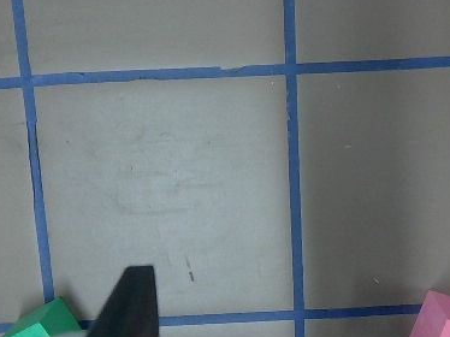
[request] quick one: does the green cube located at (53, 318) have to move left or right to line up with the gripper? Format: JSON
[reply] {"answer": "right"}
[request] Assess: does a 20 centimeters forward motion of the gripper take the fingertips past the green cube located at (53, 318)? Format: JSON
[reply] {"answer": false}
